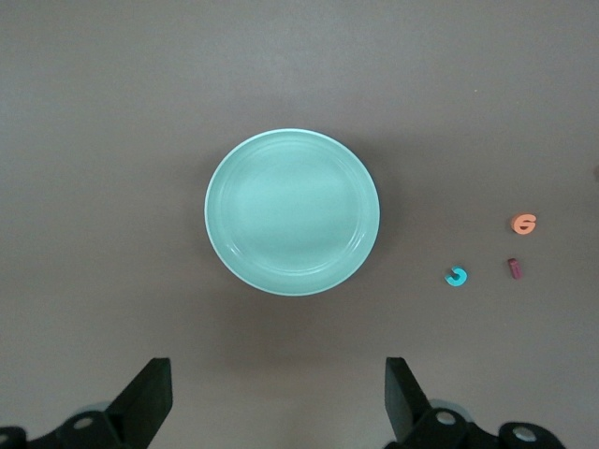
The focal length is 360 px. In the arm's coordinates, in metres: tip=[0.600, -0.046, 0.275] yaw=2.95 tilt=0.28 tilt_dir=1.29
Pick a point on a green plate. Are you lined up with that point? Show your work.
Green plate: at (292, 205)
Spot straight below the gripper: (298, 196)
Gap right in the image: about -0.007 m
Gap up in the image: about -0.010 m
Image right, in the arm's axes = (cos(yaw), sin(yaw)) = (cos(2.95), sin(2.95)) = (-0.982, 0.190)
Image up, in the arm's axes = (-sin(yaw), cos(yaw)) = (-0.190, -0.982)
Move = gap right * image right + gap up * image up = -0.007 * (-0.982, 0.190) + (-0.010) * (-0.190, -0.982) = (0.009, 0.008) m
New position = tip + move = (0.600, -0.046) + (0.009, 0.008) = (0.609, -0.038) m
Distance to move = sqrt(0.009^2 + 0.008^2) = 0.012 m
Lined up (within 0.02 m)? 0.012 < 0.02, so yes
